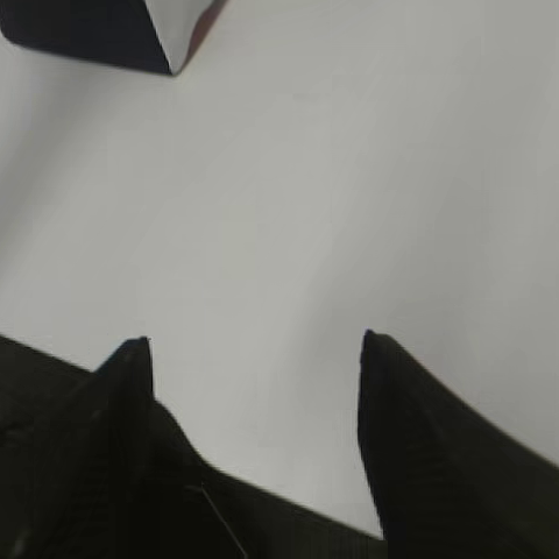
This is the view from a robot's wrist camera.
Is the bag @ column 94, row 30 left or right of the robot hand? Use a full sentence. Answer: For alignment with the bag @ column 94, row 30, the direction of travel is left.
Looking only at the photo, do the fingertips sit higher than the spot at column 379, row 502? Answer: Yes.
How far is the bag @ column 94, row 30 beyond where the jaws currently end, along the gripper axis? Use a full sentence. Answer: Projected onto the approach axis, the distance from the fingertips to the bag @ column 94, row 30 comes to 32.2 cm.
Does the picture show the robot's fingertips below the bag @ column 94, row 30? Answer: Yes.
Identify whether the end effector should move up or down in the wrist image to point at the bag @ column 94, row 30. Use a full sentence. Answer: To aim directly at the bag @ column 94, row 30, the end effector must shift, in its own camera frame, up.
